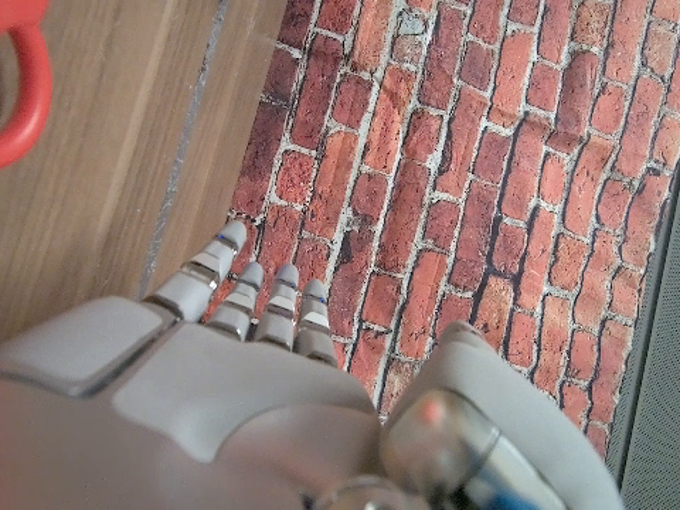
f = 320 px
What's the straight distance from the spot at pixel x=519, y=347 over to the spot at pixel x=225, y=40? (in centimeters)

64.3 centimeters

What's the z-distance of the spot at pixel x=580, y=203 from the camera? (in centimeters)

65.1 centimeters

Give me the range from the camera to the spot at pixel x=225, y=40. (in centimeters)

30.0 centimeters

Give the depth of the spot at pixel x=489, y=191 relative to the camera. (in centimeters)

61.1 centimeters

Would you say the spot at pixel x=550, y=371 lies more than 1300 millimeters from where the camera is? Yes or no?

no

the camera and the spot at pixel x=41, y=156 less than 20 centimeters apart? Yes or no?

yes

